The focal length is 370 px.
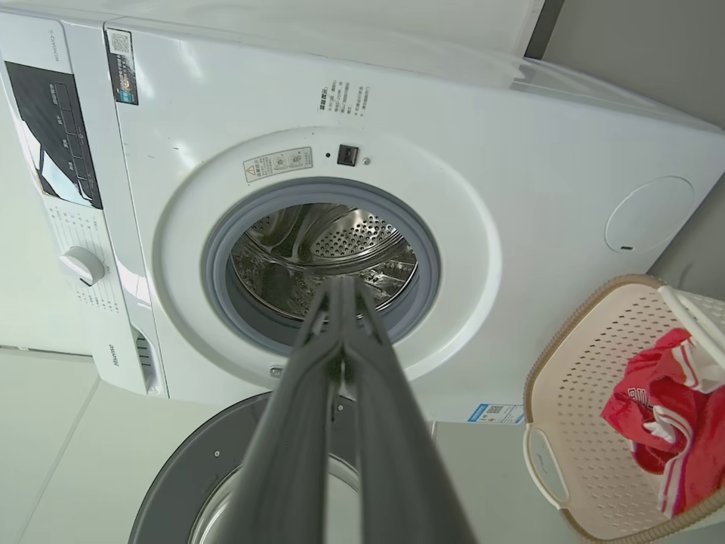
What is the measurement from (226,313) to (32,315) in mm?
1347

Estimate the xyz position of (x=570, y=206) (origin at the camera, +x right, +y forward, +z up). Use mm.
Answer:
(256, 474, 81)

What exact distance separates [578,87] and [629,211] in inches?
7.13

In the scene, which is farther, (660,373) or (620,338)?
(620,338)

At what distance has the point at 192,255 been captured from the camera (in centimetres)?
49.8

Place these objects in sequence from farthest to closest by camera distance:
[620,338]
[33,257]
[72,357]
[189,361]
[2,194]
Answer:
1. [72,357]
2. [33,257]
3. [2,194]
4. [189,361]
5. [620,338]

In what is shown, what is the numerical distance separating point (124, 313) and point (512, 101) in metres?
0.591

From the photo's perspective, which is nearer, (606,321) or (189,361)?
(606,321)

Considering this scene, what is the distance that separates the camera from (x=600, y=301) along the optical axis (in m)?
0.493

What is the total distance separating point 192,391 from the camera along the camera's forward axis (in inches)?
25.88

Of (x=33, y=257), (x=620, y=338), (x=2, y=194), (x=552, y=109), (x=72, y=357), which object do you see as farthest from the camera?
(x=72, y=357)

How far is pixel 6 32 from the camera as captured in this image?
0.315m

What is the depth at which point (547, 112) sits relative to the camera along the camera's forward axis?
1.308ft

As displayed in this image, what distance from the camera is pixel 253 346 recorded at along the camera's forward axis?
0.628 m

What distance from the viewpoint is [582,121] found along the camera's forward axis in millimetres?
408

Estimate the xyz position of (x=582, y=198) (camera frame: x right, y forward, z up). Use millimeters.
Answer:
(267, 467, 90)

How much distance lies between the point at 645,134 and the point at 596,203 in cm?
8.9

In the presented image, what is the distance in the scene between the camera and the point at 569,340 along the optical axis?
0.551m

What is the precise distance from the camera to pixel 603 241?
1.682 feet

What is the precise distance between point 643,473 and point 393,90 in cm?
60.3

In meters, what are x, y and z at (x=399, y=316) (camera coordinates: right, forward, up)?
(0.058, 0.616, -0.072)

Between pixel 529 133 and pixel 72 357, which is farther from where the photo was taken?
pixel 72 357

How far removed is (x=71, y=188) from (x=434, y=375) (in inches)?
24.04
